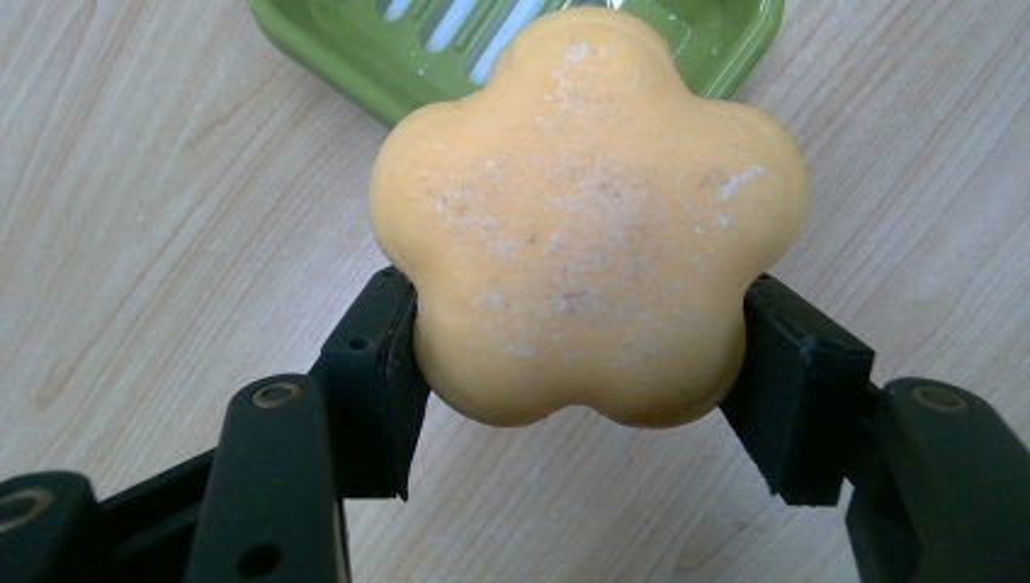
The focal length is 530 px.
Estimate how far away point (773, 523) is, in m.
0.17
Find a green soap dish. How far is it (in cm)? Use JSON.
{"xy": [402, 54], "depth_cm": 16.0}
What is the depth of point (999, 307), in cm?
15.9
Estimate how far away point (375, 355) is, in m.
0.06
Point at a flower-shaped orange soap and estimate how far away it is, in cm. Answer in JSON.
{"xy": [589, 202], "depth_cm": 6.0}
